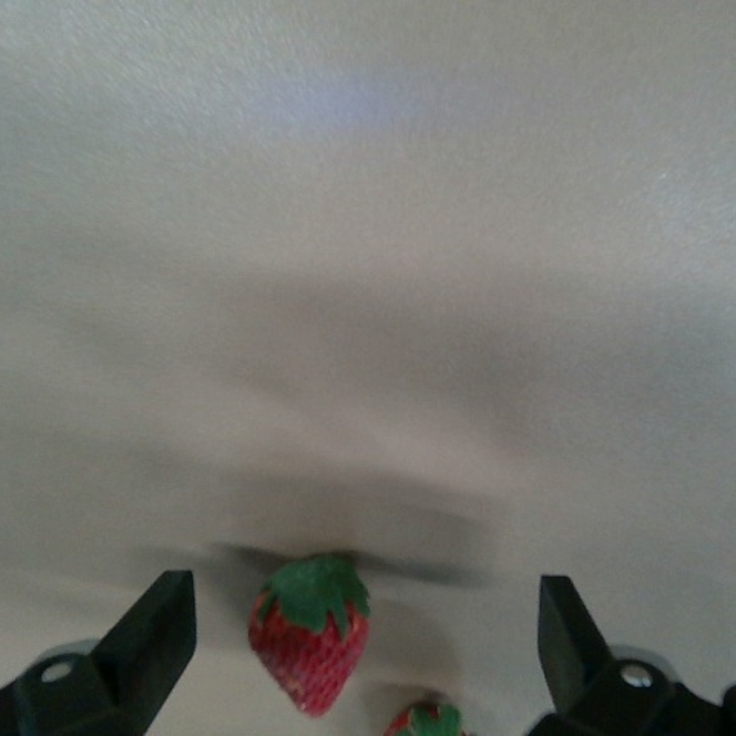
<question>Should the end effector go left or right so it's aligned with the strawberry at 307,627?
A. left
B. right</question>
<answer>A. left</answer>
